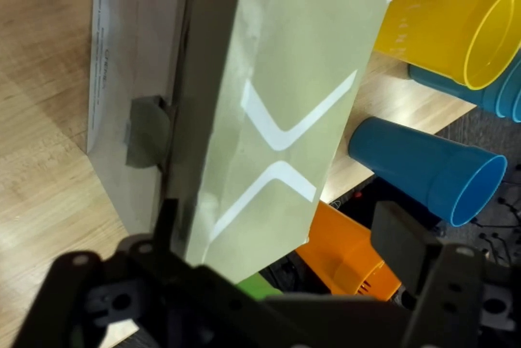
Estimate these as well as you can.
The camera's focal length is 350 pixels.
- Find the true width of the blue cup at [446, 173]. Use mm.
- 77 millimetres.
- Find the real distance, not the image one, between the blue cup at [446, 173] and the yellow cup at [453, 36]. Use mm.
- 145 millimetres.
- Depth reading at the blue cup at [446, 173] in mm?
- 375 millimetres.
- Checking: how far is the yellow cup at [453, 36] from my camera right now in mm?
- 298 millimetres.
